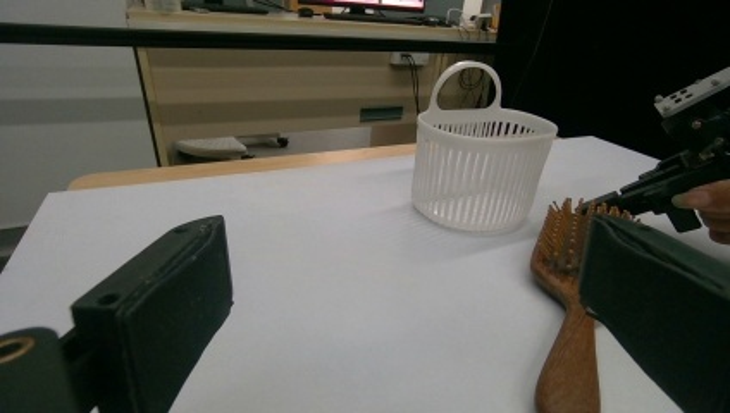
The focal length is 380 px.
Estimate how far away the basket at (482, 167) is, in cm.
34.5
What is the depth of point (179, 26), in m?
1.135
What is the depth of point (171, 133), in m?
1.328
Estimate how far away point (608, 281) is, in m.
0.081
